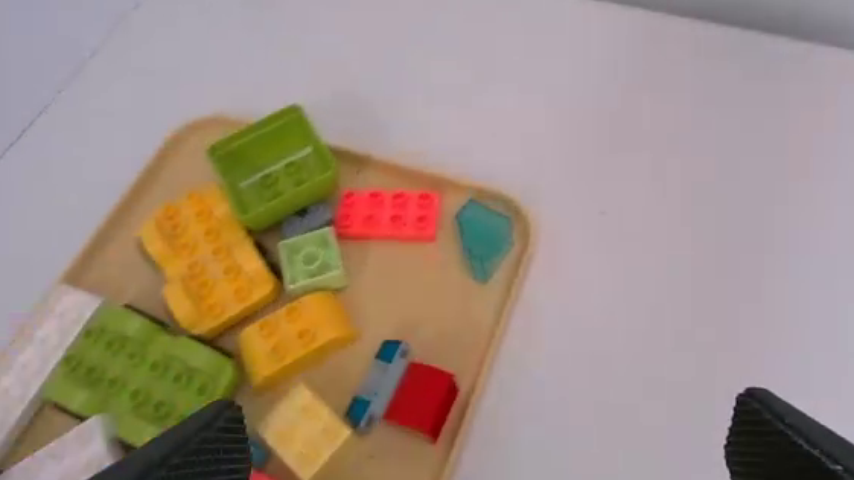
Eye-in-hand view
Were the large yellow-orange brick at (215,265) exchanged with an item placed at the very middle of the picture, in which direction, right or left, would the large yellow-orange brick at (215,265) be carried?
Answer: Right
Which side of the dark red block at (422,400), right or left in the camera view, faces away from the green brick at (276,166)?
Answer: Right
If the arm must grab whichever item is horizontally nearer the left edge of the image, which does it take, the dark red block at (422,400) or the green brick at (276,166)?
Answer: The green brick
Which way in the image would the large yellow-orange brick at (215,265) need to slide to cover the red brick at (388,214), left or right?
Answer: Right
